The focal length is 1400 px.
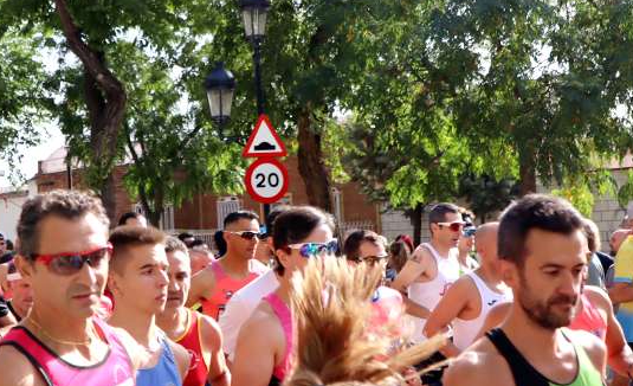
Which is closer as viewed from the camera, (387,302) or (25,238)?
(25,238)

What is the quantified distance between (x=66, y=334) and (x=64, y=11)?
19626mm

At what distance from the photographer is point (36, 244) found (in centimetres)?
399

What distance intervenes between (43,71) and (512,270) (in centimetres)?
3297

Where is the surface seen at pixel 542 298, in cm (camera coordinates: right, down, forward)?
(65, 30, 408)

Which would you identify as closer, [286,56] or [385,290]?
[385,290]

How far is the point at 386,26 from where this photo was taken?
78.0 ft

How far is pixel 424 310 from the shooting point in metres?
11.3

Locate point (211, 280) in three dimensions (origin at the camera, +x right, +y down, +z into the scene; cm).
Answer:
(-73, 60, 968)

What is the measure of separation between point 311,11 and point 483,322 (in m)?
15.4

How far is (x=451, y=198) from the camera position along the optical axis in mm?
30364

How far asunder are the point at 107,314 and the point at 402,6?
17.0m

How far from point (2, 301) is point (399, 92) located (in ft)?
54.3

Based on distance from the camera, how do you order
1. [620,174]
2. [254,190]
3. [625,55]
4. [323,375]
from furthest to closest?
[620,174] → [625,55] → [254,190] → [323,375]

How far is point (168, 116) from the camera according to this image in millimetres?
28142

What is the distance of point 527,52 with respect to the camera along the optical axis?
946 inches

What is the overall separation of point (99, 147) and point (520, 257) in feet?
65.4

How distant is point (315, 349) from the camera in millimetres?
3857

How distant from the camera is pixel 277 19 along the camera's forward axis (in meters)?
25.0

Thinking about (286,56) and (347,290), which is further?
(286,56)

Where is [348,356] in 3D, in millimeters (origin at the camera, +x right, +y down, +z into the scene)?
(86, 443, 3814)

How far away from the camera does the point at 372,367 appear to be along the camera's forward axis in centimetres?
384

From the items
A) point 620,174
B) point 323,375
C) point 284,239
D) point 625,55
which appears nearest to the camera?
point 323,375
